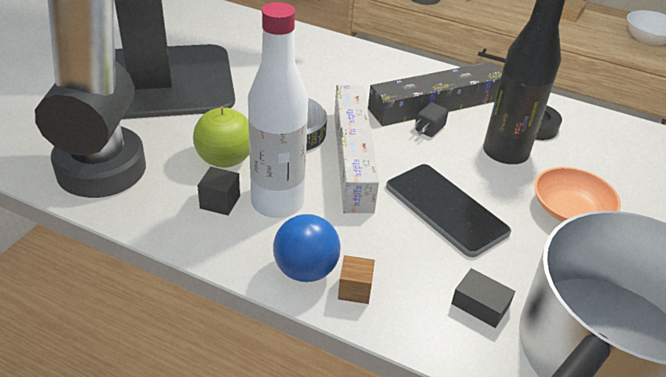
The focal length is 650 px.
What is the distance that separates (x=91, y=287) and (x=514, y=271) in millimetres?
1275

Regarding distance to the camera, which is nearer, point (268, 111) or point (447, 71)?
point (268, 111)

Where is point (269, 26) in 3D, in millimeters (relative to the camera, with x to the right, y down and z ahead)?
(-56, -145, 579)

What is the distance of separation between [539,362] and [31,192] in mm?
558

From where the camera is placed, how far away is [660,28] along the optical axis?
1668mm

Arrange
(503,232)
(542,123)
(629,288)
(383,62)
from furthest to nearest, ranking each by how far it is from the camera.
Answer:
(383,62) > (542,123) > (503,232) > (629,288)

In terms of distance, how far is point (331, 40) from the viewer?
1.021 metres

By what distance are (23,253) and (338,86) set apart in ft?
4.108

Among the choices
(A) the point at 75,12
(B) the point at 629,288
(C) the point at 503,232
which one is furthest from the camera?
(C) the point at 503,232

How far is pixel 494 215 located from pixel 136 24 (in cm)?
49.3

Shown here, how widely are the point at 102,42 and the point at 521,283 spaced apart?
47.9 centimetres

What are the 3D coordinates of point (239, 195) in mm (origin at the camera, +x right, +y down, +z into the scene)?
(-105, 8, 734)

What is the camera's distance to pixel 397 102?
0.836 m

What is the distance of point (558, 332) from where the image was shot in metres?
0.535

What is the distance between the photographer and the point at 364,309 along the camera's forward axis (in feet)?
2.051

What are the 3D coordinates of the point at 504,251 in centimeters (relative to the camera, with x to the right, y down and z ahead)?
(18.4, 6.8, 69.4)

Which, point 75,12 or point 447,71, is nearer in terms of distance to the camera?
point 75,12

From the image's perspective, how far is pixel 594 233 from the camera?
62.5cm

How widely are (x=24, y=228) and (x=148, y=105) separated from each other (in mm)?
1121

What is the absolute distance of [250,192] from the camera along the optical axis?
74.2 cm

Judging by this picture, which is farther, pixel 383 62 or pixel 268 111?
pixel 383 62

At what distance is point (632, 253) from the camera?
2.078 feet

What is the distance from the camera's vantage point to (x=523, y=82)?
28.91 inches
